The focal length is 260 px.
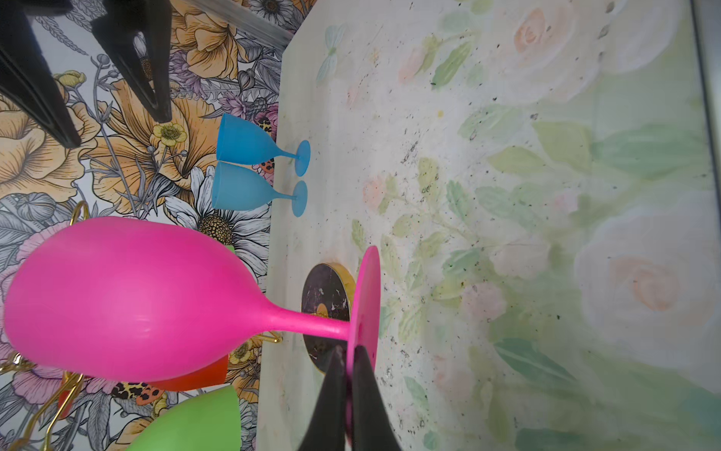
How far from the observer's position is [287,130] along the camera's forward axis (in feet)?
2.133

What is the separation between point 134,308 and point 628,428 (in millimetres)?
269

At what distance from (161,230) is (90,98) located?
2.246ft

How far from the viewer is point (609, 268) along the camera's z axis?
0.581 ft

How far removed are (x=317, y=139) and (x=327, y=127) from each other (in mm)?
39

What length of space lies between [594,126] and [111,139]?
79.5cm

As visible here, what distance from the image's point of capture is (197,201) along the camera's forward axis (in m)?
0.628

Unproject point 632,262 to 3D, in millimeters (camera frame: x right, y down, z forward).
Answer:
(170, 21, 170)

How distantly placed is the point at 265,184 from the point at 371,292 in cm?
42.8

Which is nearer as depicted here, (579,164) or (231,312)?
(231,312)

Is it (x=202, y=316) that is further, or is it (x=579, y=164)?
(x=579, y=164)

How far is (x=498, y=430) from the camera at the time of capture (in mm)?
223

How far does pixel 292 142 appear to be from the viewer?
62.0 centimetres

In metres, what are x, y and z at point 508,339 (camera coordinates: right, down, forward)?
(0.121, 0.087, 0.221)

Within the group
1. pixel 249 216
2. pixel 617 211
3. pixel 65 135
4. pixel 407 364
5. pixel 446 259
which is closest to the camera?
pixel 65 135

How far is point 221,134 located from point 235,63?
0.392 meters

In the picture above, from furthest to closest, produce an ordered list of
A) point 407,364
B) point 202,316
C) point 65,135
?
point 407,364
point 65,135
point 202,316

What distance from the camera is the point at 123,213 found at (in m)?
0.543

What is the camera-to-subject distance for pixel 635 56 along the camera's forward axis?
0.174 metres

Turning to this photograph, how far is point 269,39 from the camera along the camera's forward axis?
751 millimetres

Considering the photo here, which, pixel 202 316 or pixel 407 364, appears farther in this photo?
pixel 407 364

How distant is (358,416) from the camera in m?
0.065

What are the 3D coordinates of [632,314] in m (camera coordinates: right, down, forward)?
(0.167, 0.051, 0.169)
